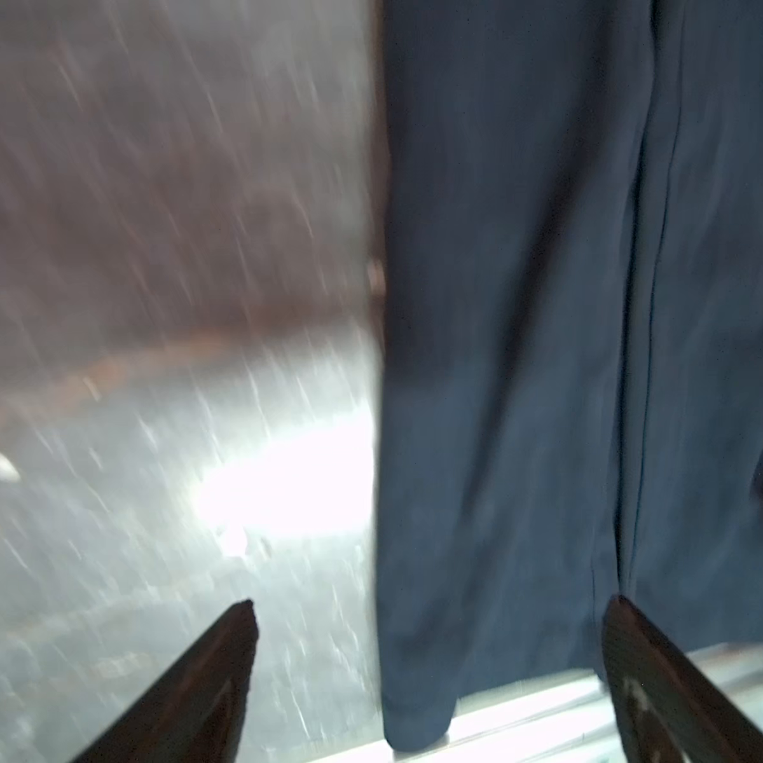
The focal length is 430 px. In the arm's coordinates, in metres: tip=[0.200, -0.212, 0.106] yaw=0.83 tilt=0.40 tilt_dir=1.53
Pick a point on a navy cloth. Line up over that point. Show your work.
Navy cloth: pixel (622, 147)
Going straight down, the gripper lands at: (361, 455)
Offset right in the picture ≈ 0.102 m
Offset up in the picture ≈ 0.116 m
Picture right, in the arm's axes = (cos(yaw), sin(yaw)) = (cos(0.83), sin(0.83)) = (0.675, 0.738)
Picture up, in the arm's axes = (-sin(yaw), cos(yaw)) = (-0.738, 0.675)
Move = offset right * picture right + offset up * picture up = 0.102 * (0.675, 0.738) + 0.116 * (-0.738, 0.675) = (-0.017, 0.154) m
Target = tip + move = (0.200, -0.212) + (-0.017, 0.154) = (0.183, -0.058) m
Length of the move = sqrt((-0.017)^2 + 0.154^2) = 0.155 m
Lined up before moving (within 0.02 m)? 0.155 >= 0.02, so no
